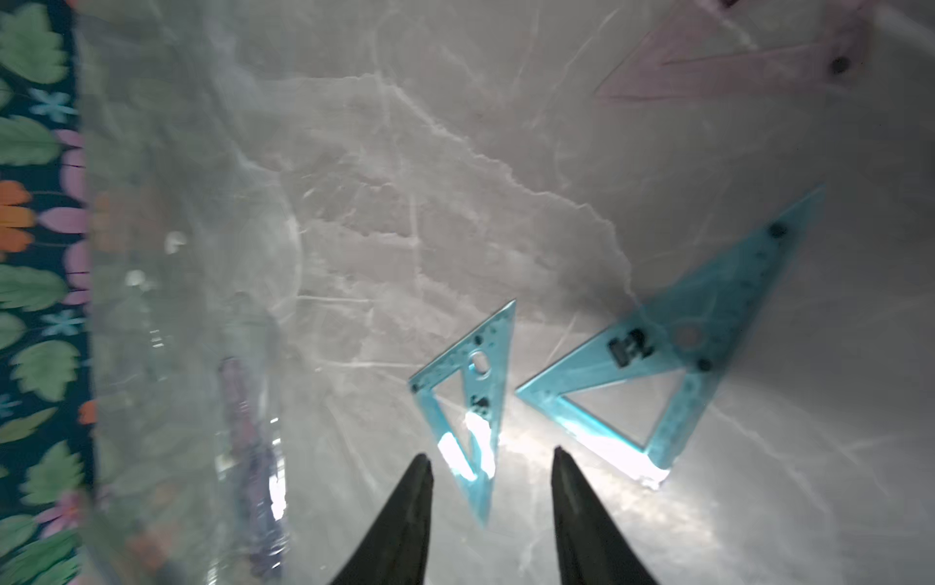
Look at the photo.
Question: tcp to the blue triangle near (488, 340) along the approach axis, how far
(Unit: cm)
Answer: 6.8 centimeters.

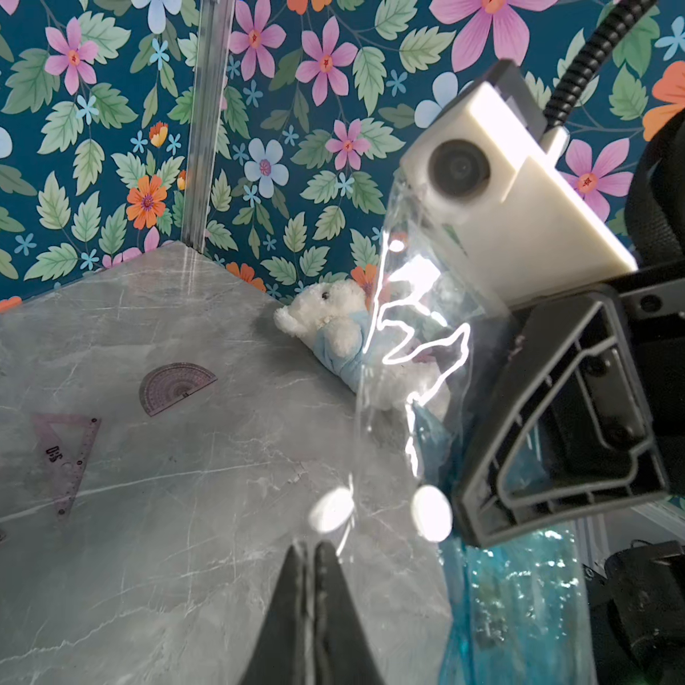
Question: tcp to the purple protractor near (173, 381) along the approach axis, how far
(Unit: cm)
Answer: 35.6 centimeters.

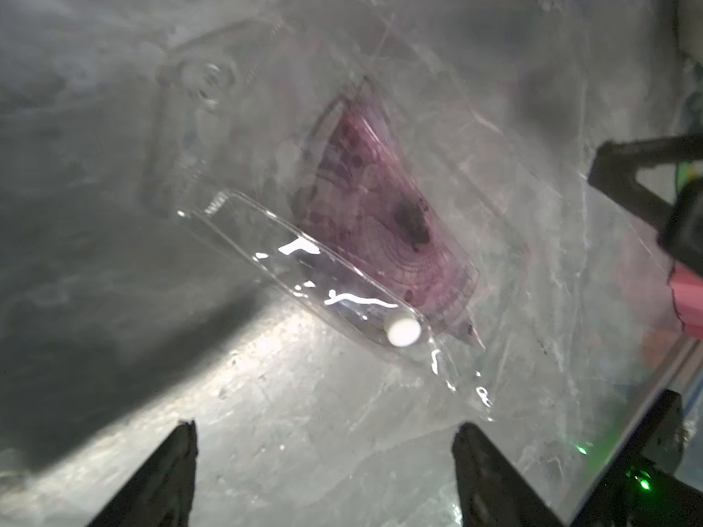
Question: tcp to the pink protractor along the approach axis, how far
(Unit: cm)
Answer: 7.3 centimeters.

